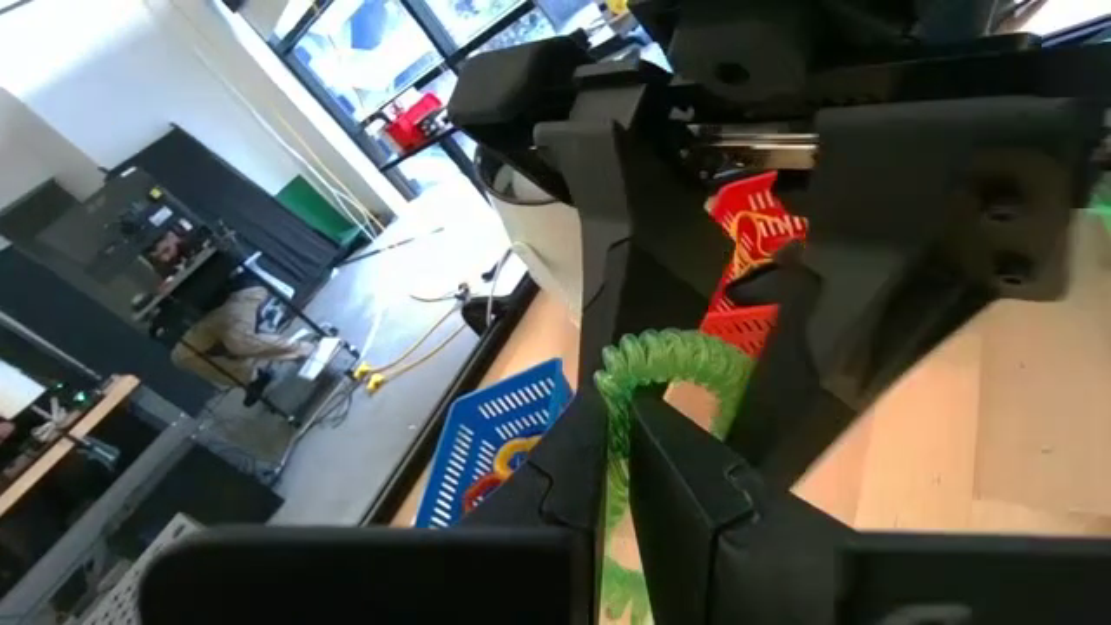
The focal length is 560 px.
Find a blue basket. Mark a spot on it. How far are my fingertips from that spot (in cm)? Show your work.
Where the fingertips would meet: pixel (612, 416), depth ~ 11.0 cm
Blue basket: pixel (511, 410), depth ~ 46.5 cm
Forward = object depth - fingertip depth = 46.5 - 11.0 = 35.5 cm
Right of the fingertips ~ -5.1 cm
Down from the fingertips ~ 5.7 cm
Total distance = sqrt(forward**2 + right**2 + down**2) = sqrt(35.5**2 + (-5.1)**2 + 5.7**2) = 36.3 cm
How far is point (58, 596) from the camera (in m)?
2.326
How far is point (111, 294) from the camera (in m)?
2.694
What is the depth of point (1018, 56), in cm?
8.8
